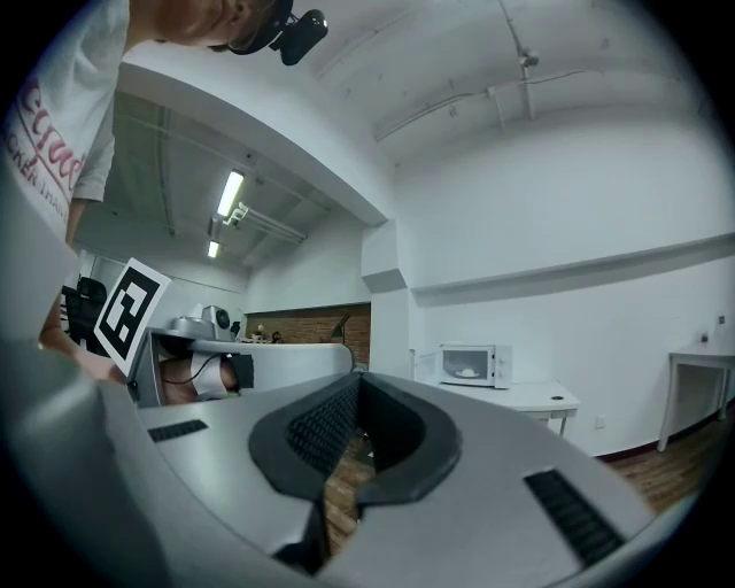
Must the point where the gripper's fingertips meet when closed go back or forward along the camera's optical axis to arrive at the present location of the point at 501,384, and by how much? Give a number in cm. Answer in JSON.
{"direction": "forward", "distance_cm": 62.4}

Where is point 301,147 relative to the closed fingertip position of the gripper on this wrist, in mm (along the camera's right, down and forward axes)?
(-439, -1028, 848)

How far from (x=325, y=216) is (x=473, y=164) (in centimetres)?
242.1

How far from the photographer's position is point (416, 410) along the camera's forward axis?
6.5 centimetres

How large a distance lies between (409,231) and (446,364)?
1230mm

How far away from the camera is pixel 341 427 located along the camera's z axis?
0.265ft

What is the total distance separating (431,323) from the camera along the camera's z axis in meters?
1.452

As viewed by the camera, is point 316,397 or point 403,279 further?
point 403,279

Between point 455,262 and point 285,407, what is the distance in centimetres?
144.2

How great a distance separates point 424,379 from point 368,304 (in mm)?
1214

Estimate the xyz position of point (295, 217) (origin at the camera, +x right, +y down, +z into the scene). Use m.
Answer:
(-1.393, -1.415, 3.140)

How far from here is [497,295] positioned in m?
1.144

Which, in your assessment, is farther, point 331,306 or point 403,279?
point 331,306

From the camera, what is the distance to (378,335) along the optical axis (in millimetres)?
1556

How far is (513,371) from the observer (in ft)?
3.081

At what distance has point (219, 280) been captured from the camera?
4.686 m

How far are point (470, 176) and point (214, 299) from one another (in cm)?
679.4

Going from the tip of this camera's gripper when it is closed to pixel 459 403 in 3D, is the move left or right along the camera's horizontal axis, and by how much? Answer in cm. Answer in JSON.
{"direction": "right", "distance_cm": 5.1}

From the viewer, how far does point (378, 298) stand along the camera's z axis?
1665 mm

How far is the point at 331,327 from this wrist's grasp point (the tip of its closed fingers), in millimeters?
2331

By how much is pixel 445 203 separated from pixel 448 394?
5.721 feet

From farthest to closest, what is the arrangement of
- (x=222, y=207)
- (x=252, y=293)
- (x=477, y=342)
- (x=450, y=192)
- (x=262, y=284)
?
(x=252, y=293) > (x=262, y=284) > (x=222, y=207) > (x=450, y=192) > (x=477, y=342)

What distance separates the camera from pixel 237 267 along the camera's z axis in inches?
202.39

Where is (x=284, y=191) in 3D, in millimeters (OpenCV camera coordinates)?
(-1375, -1644, 2521)

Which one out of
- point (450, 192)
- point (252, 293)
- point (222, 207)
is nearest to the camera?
point (450, 192)

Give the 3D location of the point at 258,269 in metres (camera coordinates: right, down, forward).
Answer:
(-3.409, -0.638, 4.980)
